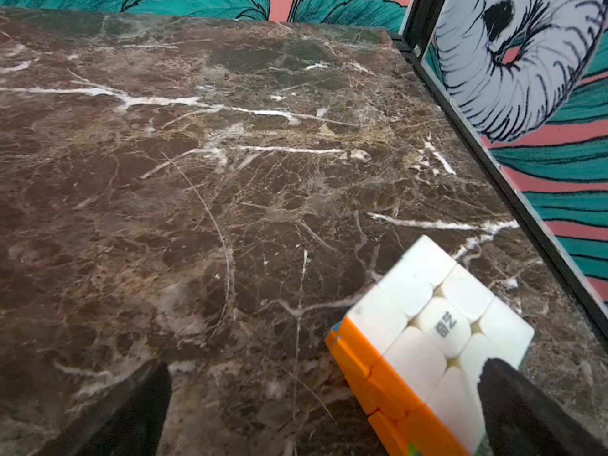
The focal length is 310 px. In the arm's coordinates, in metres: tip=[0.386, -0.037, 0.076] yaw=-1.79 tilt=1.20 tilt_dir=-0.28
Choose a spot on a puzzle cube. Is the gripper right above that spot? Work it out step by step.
Puzzle cube: at (433, 332)
Spot straight below the gripper: (304, 411)
Error right in the picture ≈ 0.042 m
Error up in the picture ≈ 0.017 m
Picture right, in the arm's axes = (cos(yaw), sin(yaw)) = (cos(-1.79), sin(-1.79)) = (-0.217, -0.976)
Picture up, in the arm's axes = (-sin(yaw), cos(yaw)) = (0.976, -0.217)
Move = error right × picture right + error up × picture up = 0.042 × (-0.217, -0.976) + 0.017 × (0.976, -0.217) = (0.007, -0.045) m
Target = tip + move = (0.386, -0.037) + (0.007, -0.045) = (0.393, -0.082) m
Distance to move = √(0.007² + (-0.045)²) = 0.046 m
Lined up (within 0.02 m)? 0.046 ≥ 0.02, so no
